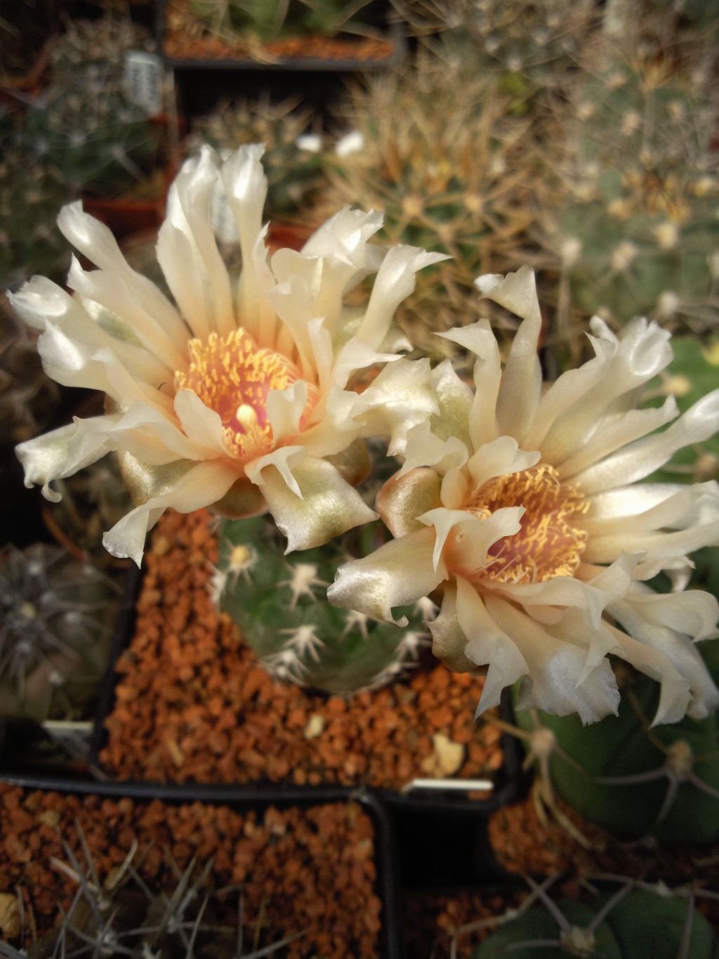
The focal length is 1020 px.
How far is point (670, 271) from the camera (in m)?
0.221
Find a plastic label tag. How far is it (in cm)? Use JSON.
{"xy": [144, 81], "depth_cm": 30.3}
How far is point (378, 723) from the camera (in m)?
0.192
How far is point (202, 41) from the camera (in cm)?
32.3
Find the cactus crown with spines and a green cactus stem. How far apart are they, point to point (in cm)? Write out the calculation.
Cactus crown with spines: at (436, 181), depth ≈ 22.5 cm
Green cactus stem: at (307, 614), depth ≈ 16.5 cm
Difference across the image ≈ 9.1 cm
Depth difference = 22.5 - 16.5 = 6.0 cm
Total distance = √(difference across the image² + depth difference²) = √(9.1² + 6.0²) = 10.9 cm
